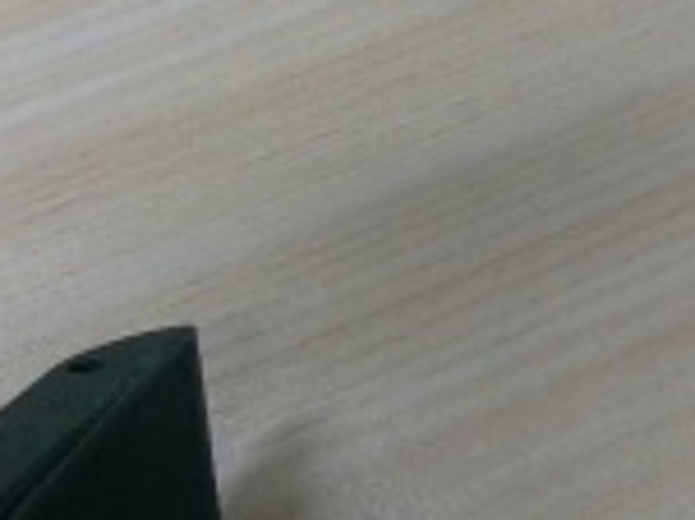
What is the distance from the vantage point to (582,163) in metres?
0.124

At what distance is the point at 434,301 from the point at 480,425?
0.016m

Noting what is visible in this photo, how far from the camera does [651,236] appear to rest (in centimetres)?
11.7

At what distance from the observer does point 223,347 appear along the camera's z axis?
120mm

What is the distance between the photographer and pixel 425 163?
128 millimetres

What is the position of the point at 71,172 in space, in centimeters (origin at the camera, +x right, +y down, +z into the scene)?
(-3.3, -1.1, 13.6)

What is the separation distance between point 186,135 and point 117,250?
18 mm

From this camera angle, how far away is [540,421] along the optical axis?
0.108 metres

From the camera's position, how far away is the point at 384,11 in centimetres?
14.2

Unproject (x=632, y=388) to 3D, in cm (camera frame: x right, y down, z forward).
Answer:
(3.2, 1.4, 10.8)

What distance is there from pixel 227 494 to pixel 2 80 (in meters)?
0.068

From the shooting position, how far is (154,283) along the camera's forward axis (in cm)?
12.6

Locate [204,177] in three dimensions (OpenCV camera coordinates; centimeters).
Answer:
(-1.7, -1.0, 13.3)

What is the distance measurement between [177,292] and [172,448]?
0.042 meters

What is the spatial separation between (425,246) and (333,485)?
31 millimetres

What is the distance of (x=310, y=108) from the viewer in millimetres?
135

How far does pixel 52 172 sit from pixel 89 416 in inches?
2.62

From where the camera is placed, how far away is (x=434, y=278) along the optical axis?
120 millimetres
